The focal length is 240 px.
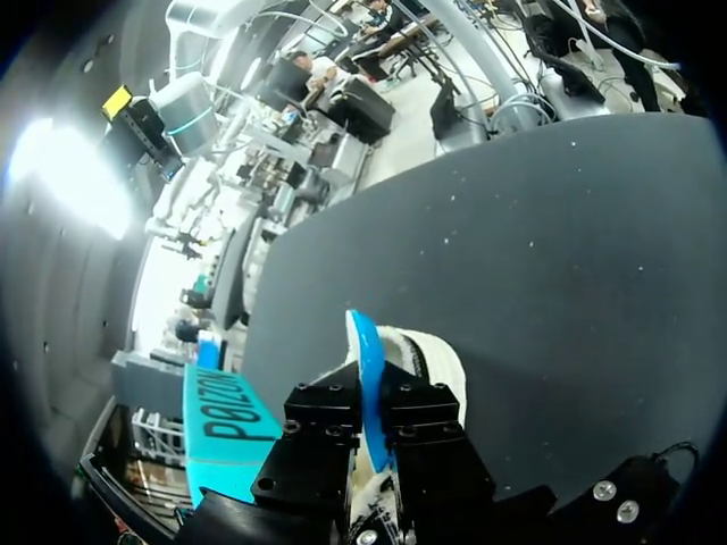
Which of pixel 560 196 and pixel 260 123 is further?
pixel 260 123

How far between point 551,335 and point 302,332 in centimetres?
30.5

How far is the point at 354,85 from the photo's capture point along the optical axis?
1581 millimetres

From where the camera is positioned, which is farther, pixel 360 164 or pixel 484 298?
pixel 360 164

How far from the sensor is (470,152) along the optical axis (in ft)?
0.65

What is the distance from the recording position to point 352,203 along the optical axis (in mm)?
338

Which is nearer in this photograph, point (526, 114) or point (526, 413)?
point (526, 413)

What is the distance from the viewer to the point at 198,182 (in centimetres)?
151.3

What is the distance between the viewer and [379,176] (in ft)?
5.61

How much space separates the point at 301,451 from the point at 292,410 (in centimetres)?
1.8

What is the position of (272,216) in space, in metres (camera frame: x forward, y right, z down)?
(2.903, -1.306, -0.835)

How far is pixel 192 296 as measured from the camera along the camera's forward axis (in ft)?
12.28

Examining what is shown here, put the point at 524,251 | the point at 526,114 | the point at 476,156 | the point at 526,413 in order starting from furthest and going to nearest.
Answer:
the point at 526,114 > the point at 476,156 > the point at 524,251 > the point at 526,413

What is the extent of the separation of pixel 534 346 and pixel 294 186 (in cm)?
244.7

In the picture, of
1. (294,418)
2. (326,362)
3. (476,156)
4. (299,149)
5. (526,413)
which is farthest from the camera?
(299,149)

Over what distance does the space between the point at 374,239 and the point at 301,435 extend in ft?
0.75

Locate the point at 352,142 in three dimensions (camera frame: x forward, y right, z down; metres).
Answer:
(1.807, -0.157, -1.168)

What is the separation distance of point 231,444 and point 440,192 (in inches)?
14.61

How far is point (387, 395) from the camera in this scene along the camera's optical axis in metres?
0.08

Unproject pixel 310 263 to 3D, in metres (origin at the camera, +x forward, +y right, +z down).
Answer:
(0.379, -0.097, -0.025)

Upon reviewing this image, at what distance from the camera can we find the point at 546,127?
137mm

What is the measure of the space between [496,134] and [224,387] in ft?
3.64

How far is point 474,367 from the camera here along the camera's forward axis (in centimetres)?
14.5
